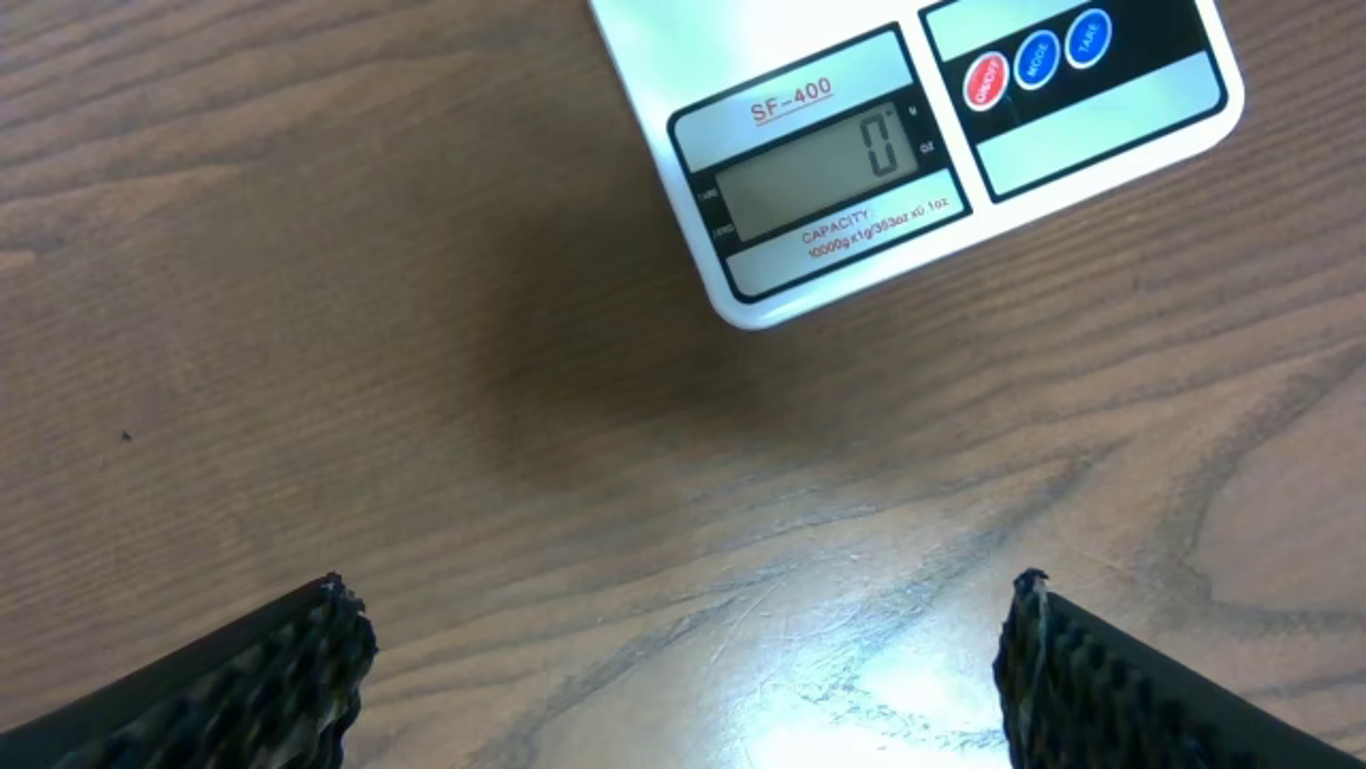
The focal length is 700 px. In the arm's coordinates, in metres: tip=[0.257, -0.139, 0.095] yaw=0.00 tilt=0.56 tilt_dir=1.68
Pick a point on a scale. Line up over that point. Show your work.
Scale: pixel (876, 129)
Spot straight below the gripper: (709, 542)
Error right in the image: about 0.045 m
Error up in the image: about 0.112 m
Image right, in the arm's axes = (cos(yaw), sin(yaw)) = (cos(0.00), sin(0.00)) = (1.000, 0.000)
Image up, in the arm's axes = (-sin(yaw), cos(yaw)) = (0.000, 1.000)
Move = error right * image right + error up * image up = 0.045 * (1.000, 0.000) + 0.112 * (0.000, 1.000) = (0.045, 0.112) m
Goal = tip + move = (0.257, -0.139) + (0.045, 0.112) = (0.302, -0.027) m
Distance to move = sqrt(0.045^2 + 0.112^2) = 0.121 m
Lined up to begin with (within 0.02 m)? 0.121 >= 0.02, so no
